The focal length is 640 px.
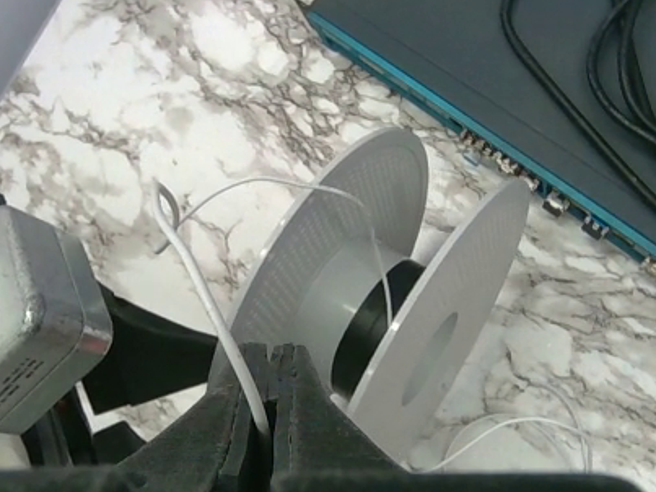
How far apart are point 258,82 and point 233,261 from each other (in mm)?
149

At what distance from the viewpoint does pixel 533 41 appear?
1.353ft

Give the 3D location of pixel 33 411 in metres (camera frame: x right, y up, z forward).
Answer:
(-0.075, -0.042, 0.157)

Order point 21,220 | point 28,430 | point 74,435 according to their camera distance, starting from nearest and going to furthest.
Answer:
point 21,220
point 28,430
point 74,435

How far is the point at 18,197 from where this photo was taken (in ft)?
1.90

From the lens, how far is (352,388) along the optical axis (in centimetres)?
30.8

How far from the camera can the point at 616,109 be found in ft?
1.21

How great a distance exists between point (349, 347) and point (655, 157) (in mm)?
211

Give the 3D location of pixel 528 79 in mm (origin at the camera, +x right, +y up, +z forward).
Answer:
(125, 104, 408)

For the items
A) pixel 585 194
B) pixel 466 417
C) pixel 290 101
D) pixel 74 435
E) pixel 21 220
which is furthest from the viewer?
pixel 290 101

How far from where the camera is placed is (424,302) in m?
0.25

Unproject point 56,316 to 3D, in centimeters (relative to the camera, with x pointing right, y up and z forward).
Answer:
(-6.0, -1.6, 13.7)

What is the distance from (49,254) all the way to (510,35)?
348 millimetres

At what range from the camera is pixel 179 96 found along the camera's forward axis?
54.5cm

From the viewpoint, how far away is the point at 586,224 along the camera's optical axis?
0.39 meters

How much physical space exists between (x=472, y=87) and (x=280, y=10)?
19.8cm

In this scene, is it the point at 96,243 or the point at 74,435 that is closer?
the point at 74,435

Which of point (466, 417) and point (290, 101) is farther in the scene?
point (290, 101)

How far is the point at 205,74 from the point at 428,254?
24.9 centimetres

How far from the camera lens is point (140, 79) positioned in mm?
564

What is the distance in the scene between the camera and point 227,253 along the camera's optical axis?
49.5 cm

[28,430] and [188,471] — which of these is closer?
[188,471]

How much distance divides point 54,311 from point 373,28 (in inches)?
14.42
